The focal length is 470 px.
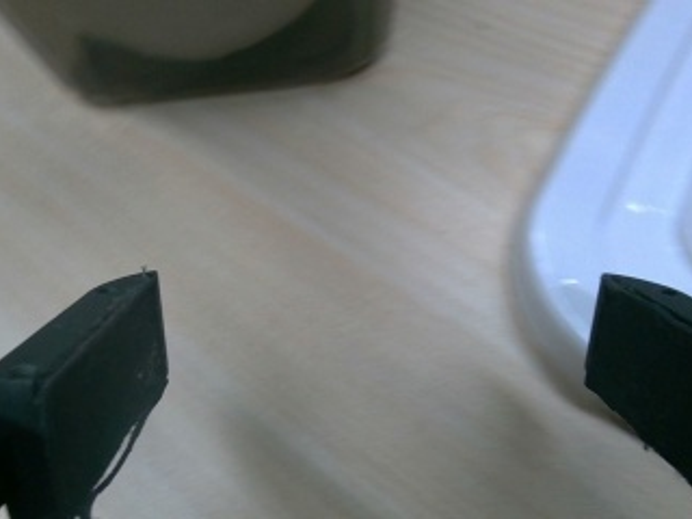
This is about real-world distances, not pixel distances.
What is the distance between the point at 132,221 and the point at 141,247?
0.035ft

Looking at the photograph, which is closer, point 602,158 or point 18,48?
point 602,158

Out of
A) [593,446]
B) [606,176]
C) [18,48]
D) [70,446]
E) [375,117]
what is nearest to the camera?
[70,446]

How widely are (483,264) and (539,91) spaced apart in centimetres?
7.1

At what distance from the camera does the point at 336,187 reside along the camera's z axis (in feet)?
0.487

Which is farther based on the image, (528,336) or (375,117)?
(375,117)

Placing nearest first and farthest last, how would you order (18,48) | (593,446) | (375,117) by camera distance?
(593,446) → (375,117) → (18,48)

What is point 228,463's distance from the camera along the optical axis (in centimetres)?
11.2

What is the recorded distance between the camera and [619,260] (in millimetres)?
131

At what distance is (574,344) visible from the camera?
0.121 m

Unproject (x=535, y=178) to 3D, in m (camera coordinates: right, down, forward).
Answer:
(0.058, -0.025, 0.146)

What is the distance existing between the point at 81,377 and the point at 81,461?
0.038 ft

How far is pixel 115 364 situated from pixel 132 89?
0.412 feet

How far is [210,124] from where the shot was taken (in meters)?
0.164

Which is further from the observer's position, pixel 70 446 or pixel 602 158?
pixel 602 158

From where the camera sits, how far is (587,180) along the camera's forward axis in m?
0.136

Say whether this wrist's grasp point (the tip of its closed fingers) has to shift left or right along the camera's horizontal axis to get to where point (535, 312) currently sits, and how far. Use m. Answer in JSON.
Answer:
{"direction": "right", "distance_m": 0.045}

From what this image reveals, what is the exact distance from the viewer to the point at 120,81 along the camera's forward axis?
158mm

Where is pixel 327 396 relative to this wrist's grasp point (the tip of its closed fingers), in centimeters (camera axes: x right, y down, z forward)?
(-1.0, 2.8, 0.6)

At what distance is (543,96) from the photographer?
161 mm

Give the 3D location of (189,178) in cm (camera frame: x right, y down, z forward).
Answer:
(-5.2, -2.7, 15.4)

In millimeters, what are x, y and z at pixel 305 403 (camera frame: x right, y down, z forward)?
(-10, 36, 118)

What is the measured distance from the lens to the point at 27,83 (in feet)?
0.591

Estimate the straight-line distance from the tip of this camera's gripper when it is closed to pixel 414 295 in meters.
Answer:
0.022

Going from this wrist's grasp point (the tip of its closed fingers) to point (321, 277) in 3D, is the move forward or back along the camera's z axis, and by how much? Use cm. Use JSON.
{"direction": "forward", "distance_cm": 2.1}

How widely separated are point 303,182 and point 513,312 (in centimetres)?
7.4

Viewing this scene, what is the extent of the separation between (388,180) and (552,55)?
81 millimetres
